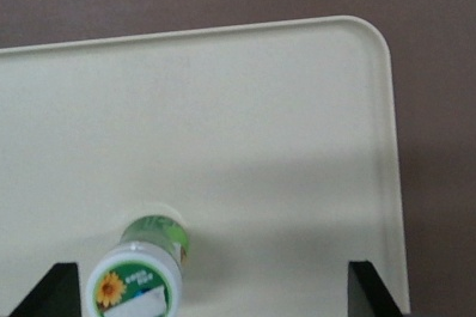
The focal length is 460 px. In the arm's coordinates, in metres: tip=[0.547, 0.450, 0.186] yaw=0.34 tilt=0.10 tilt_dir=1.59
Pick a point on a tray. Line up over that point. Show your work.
Tray: at (96, 130)
Going straight down, the gripper lands at: (225, 169)
Offset right in the picture: about -0.096 m
Offset up in the picture: about 0.032 m
Picture right, in the arm's axes = (cos(yaw), sin(yaw)) = (cos(0.34), sin(0.34)) = (0.943, 0.333)
Picture up, in the arm's axes = (-sin(yaw), cos(yaw)) = (-0.333, 0.943)
Move = offset right * picture right + offset up * picture up = -0.096 * (0.943, 0.333) + 0.032 * (-0.333, 0.943) = (-0.101, -0.002) m
Target = tip + move = (0.547, 0.450) + (-0.101, -0.002) = (0.446, 0.448) m
Distance to move = sqrt((-0.101)^2 + (-0.002)^2) = 0.101 m
Lined up already (within 0.02 m)? 0.101 >= 0.02, so no
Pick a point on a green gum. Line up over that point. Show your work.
Green gum: at (136, 288)
Going straight down, the gripper lands at: (225, 169)
Offset right in the picture: about -0.051 m
Offset up in the picture: about -0.055 m
Picture right, in the arm's axes = (cos(yaw), sin(yaw)) = (cos(0.34), sin(0.34)) = (0.943, 0.333)
Picture up, in the arm's axes = (-sin(yaw), cos(yaw)) = (-0.333, 0.943)
Move = offset right * picture right + offset up * picture up = -0.051 * (0.943, 0.333) + (-0.055) * (-0.333, 0.943) = (-0.030, -0.069) m
Target = tip + move = (0.547, 0.450) + (-0.030, -0.069) = (0.517, 0.381) m
Distance to move = sqrt((-0.030)^2 + (-0.069)^2) = 0.075 m
Lined up already (within 0.02 m)? 0.075 >= 0.02, so no
